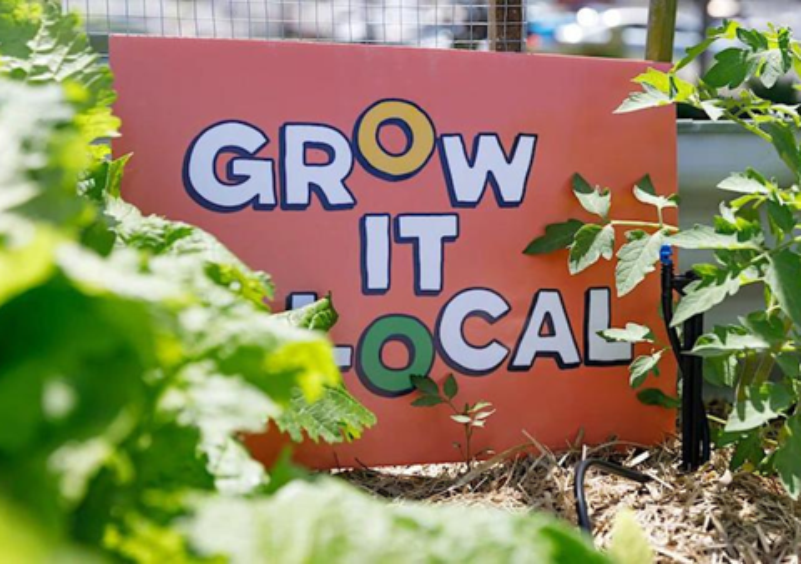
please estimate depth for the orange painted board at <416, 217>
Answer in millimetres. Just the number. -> 1435
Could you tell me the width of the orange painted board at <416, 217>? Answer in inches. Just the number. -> 26.1
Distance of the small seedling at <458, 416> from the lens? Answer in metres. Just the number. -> 1.412
